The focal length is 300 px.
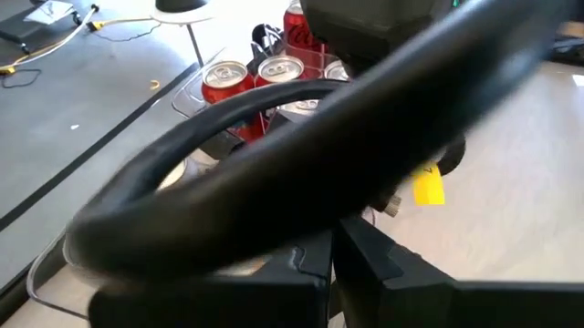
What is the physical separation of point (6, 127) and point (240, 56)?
2.188 meters

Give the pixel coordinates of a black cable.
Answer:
(301,156)

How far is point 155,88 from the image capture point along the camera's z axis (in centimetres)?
204.4

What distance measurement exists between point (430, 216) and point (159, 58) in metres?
2.449

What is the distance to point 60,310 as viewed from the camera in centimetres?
31.4

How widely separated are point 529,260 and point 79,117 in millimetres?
2321

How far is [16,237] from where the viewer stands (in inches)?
53.93

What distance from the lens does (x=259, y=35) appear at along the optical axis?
61.7cm

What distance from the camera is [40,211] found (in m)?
1.456

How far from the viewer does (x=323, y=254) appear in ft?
0.225

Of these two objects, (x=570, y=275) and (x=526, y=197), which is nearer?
(x=570, y=275)

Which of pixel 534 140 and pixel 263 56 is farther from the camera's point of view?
pixel 263 56

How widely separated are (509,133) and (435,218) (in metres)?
0.202

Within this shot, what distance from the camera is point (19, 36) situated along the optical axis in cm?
238.3

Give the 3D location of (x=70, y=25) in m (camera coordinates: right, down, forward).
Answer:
(-2.060, -1.308, 2.688)

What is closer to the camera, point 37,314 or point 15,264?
point 37,314

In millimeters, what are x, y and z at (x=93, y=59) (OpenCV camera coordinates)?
(-1610, -861, 2341)

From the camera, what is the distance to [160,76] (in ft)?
6.989
